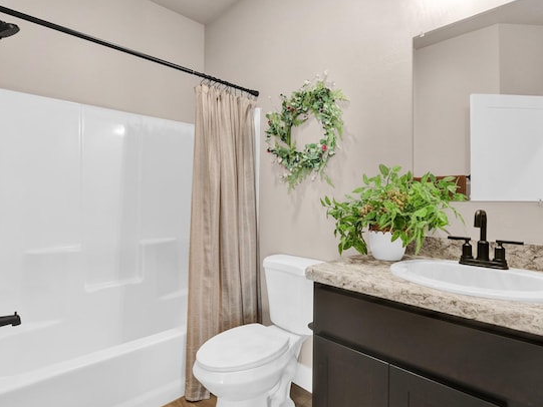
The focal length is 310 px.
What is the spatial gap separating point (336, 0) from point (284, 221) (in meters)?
1.31

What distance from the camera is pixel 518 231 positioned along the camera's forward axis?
3.64 ft

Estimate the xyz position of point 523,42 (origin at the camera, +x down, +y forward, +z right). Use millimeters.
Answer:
(-598, 1112, 937)

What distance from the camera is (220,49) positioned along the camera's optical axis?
2.63m

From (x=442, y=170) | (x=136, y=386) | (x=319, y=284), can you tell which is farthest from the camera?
(x=136, y=386)

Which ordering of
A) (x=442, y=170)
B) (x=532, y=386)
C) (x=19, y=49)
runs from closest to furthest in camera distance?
1. (x=532, y=386)
2. (x=442, y=170)
3. (x=19, y=49)

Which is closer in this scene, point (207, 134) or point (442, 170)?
point (442, 170)

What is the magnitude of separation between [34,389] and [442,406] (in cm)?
154

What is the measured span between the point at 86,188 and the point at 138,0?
1.51 metres

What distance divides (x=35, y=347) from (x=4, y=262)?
1.78ft

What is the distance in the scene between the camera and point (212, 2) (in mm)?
2484

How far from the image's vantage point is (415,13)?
141 centimetres

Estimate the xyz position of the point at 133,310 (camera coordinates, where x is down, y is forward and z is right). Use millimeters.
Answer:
(780, 2321, -997)

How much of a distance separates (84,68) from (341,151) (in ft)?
6.15

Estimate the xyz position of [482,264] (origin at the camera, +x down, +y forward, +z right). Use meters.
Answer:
(0.21, 1.06, 0.74)

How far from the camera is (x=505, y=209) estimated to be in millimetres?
1143

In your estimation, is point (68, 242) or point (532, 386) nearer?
point (532, 386)

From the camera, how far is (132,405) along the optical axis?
1.64m

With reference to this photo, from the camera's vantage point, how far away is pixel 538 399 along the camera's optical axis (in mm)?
626

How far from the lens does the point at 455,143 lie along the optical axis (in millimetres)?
1282

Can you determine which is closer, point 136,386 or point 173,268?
point 136,386

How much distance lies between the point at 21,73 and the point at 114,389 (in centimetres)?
193

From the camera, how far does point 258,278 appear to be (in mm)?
2161
